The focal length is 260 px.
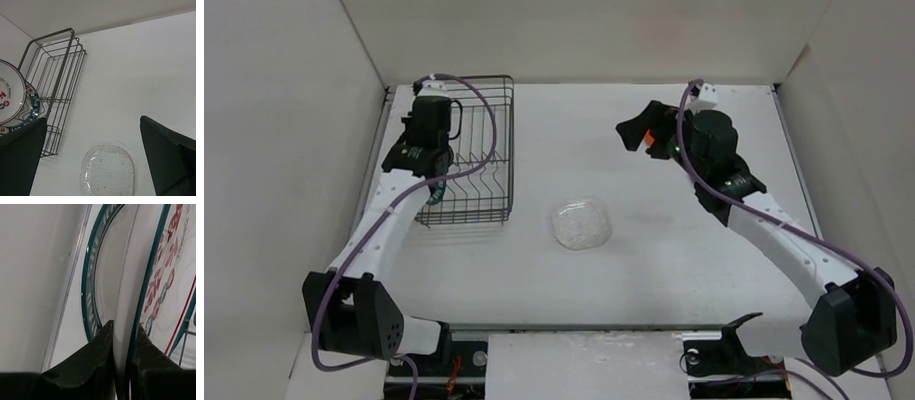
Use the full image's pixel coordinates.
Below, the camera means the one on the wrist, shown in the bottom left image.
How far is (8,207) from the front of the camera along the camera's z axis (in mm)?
346

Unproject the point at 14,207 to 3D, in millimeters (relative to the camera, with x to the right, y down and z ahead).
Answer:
(-108, -125, 354)

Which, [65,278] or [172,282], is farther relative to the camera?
[65,278]

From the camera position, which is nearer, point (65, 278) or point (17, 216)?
point (17, 216)

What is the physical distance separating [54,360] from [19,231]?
0.667 feet

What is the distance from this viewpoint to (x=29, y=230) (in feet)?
1.267

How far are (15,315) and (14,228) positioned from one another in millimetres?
129

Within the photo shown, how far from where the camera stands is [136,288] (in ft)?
0.311

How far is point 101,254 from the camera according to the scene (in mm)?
188

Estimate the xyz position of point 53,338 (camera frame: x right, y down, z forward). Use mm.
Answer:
(-72, 60, 445)

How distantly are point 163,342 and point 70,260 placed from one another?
0.274 m

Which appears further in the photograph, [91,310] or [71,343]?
[71,343]

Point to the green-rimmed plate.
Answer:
[108, 255]

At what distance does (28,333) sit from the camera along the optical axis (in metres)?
0.442

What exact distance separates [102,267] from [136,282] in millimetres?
98

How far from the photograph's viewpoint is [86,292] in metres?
0.178

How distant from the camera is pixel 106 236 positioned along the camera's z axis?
18.7cm

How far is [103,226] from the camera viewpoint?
7.07 inches
